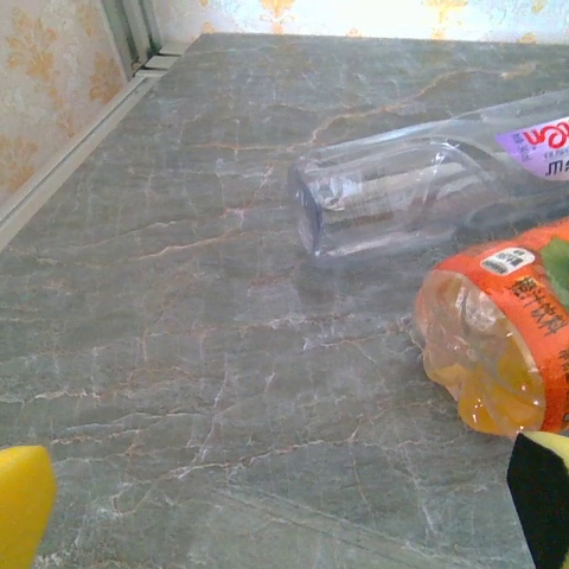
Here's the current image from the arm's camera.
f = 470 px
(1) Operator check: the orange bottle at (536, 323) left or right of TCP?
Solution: Going by the photo, right.
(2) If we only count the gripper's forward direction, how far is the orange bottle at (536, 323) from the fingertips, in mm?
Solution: The orange bottle at (536, 323) is 43 millimeters ahead.
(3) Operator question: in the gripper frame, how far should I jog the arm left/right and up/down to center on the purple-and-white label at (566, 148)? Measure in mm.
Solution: To line the gripper up with the purple-and-white label at (566, 148) in its own frame, it should move 122 millimeters to the right and 39 millimeters up.
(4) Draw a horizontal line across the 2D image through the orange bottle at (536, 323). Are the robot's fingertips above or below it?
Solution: The robot's fingertips appear below the orange bottle at (536, 323) in the 2D image.
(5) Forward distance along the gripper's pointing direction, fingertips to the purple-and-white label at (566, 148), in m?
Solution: 0.136 meters forward.
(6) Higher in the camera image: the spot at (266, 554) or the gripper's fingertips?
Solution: The gripper's fingertips are higher in the camera image.
